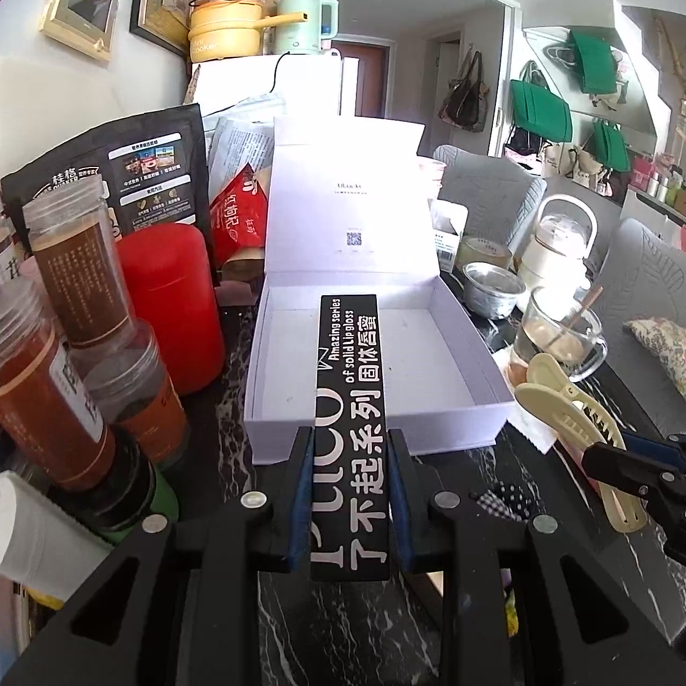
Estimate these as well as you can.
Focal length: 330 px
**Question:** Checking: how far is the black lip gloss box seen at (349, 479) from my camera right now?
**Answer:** roughly 10.2 centimeters

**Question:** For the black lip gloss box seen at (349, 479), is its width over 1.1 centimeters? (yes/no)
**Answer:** yes

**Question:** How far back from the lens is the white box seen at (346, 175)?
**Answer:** roughly 42.6 centimeters

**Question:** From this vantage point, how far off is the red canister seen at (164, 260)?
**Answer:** roughly 22.6 centimeters

